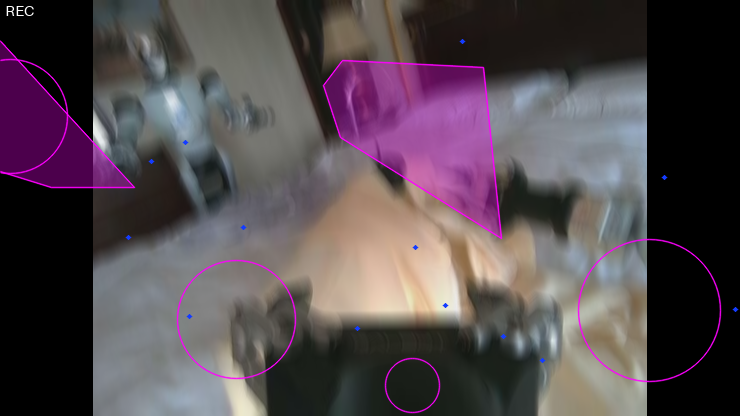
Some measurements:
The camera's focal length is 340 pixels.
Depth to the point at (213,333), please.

710 mm.

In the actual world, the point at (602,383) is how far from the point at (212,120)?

3488 mm.

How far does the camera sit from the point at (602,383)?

406 mm.

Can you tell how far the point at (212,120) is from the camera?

3206 mm.

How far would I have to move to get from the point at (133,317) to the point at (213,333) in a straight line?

345 mm.

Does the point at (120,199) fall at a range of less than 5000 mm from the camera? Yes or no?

Yes.

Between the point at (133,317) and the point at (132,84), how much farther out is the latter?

1897 mm.

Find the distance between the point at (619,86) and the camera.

1183 mm.

